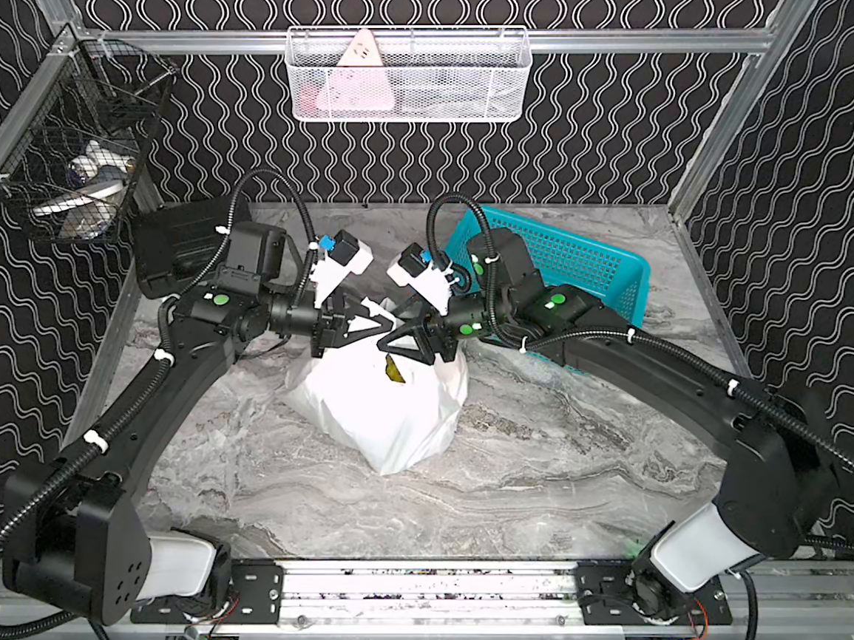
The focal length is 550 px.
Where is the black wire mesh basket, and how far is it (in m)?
(70, 163), 0.858 m
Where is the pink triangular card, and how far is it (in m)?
(359, 80), 0.905 m
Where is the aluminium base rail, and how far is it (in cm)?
(316, 598), 77.0 cm
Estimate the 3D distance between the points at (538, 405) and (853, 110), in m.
0.636
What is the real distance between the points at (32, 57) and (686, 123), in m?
1.182
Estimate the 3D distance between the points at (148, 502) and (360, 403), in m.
0.365
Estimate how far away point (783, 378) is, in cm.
93.2
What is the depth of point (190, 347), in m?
0.532
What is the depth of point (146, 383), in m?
0.495
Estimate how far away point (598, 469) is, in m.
0.873
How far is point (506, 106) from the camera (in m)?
0.922
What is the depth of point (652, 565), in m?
0.655
